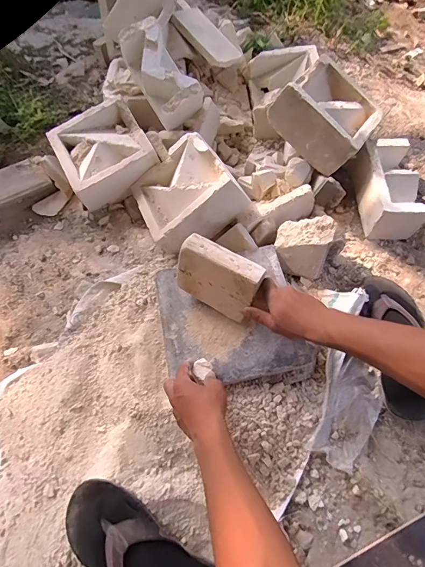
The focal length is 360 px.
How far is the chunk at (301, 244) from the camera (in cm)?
74.4
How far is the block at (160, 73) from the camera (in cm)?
84.4
